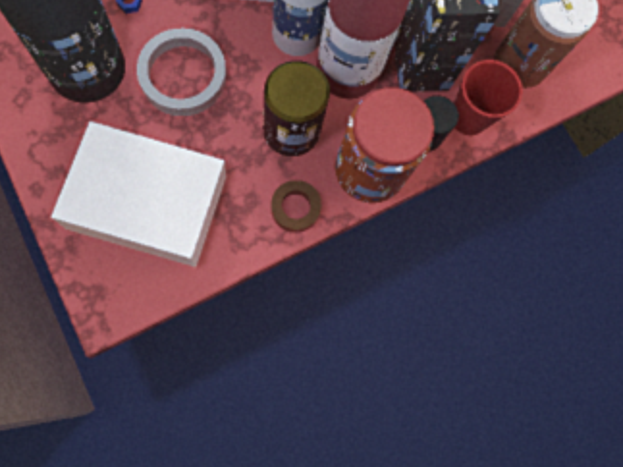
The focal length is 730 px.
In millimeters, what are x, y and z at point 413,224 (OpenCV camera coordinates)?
(207, -20, 1471)

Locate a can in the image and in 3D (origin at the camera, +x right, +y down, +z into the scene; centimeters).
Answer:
[294,107], at (-1.7, -12.5, 70.5)

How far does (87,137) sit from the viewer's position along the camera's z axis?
74.8 centimetres

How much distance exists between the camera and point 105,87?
31.43 inches

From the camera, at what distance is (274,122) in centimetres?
72.9

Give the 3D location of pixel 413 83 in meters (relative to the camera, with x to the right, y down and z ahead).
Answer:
(0.118, -0.173, 0.824)

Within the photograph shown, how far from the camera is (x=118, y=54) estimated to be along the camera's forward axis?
30.94 inches

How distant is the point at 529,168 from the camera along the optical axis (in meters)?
1.513

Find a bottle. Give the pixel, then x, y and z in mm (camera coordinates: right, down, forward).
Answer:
[367,4], at (51, -207, 642)

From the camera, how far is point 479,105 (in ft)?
2.780

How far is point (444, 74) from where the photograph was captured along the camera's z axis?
0.800 m

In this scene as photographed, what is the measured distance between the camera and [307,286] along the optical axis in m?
1.431
